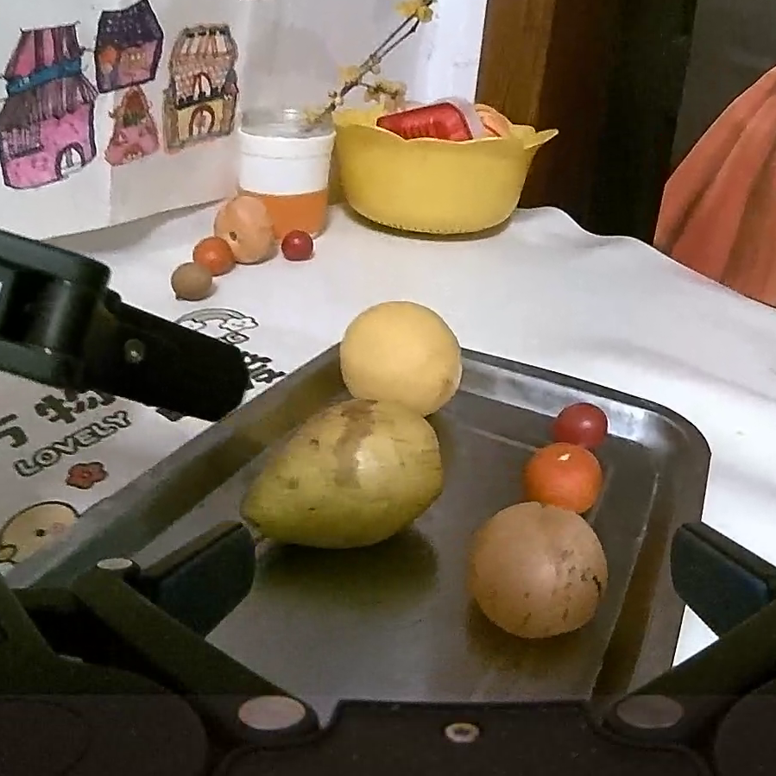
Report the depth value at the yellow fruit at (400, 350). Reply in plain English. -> The camera is separated from the yellow fruit at (400, 350) by 11.5 inches.
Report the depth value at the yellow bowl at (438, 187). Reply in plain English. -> The camera is separated from the yellow bowl at (438, 187) by 20.9 inches.
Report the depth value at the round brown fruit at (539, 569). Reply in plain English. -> The camera is separated from the round brown fruit at (539, 569) by 7.7 inches.
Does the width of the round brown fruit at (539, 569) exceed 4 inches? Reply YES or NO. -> NO.
